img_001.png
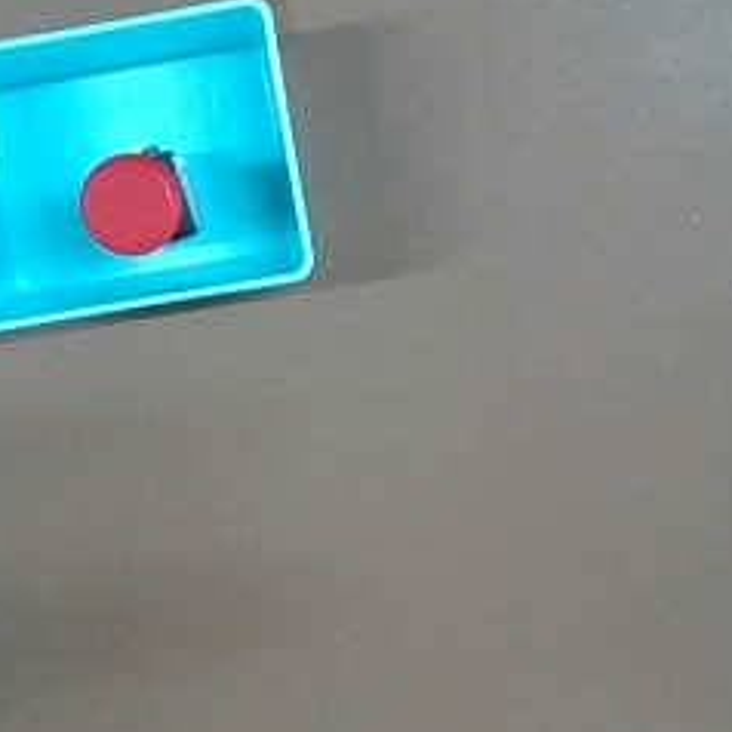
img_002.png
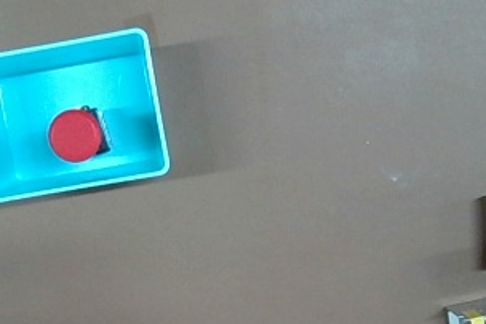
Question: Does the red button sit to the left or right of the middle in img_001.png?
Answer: Left

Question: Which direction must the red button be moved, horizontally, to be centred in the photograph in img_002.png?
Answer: Right

